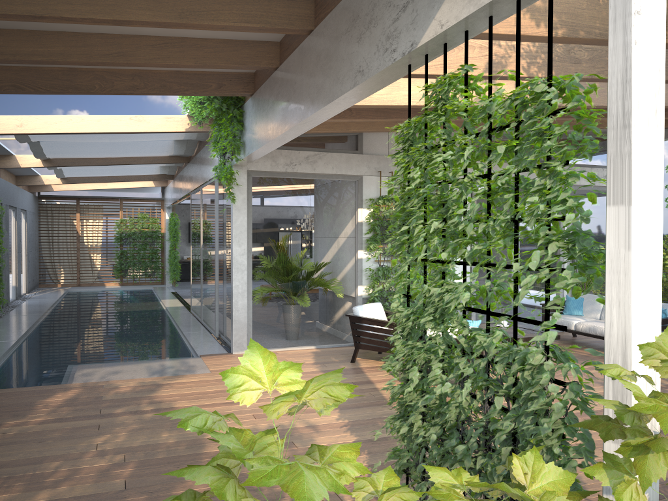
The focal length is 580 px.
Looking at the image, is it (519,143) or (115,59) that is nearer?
(519,143)

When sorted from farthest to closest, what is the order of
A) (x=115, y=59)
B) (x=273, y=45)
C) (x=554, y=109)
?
(x=273, y=45) → (x=115, y=59) → (x=554, y=109)

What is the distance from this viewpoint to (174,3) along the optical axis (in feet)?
14.6

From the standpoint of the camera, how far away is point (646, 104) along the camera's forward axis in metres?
1.88

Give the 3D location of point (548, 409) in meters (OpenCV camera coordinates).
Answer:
(0.87, 0.65, 2.34)

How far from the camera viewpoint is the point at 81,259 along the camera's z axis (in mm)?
20071

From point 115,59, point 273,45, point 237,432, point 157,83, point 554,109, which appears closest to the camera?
point 237,432

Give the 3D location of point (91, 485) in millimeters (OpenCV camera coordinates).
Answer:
(-1639, 1586, 3902)

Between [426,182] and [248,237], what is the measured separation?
5.47 metres

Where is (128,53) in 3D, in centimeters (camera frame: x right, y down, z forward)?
(-191, -184, 539)

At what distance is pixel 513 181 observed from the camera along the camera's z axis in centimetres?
249

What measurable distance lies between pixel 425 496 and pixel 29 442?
340 centimetres

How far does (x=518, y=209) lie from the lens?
94.2 inches

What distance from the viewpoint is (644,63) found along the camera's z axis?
1.87 m

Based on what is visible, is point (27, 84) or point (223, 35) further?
point (27, 84)

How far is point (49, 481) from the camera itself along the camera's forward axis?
156 inches

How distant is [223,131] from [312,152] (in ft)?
4.84

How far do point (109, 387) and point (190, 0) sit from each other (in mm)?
4233

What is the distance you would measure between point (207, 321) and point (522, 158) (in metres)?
9.03

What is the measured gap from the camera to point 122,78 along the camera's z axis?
6.48 m

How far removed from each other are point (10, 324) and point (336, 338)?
667 cm

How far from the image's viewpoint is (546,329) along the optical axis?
92.1 inches

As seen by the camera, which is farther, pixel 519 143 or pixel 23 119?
pixel 23 119
